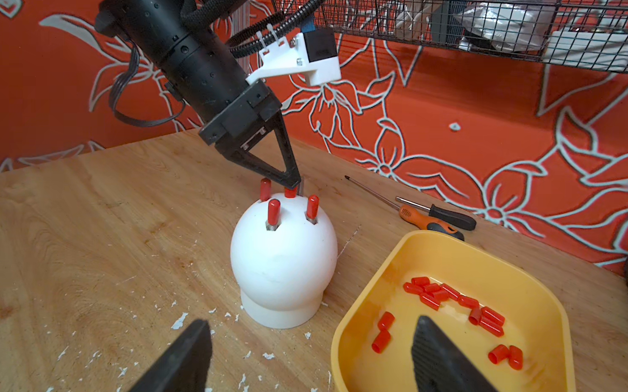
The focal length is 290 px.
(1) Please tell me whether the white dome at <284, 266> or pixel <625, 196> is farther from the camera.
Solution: pixel <625, 196>
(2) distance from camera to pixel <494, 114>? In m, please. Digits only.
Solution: 0.508
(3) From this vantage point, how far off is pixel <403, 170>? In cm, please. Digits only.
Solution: 65.2
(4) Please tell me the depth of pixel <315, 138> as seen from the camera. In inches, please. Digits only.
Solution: 30.8
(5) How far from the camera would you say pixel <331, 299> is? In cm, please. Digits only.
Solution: 36.2
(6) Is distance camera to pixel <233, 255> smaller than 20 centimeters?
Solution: No.
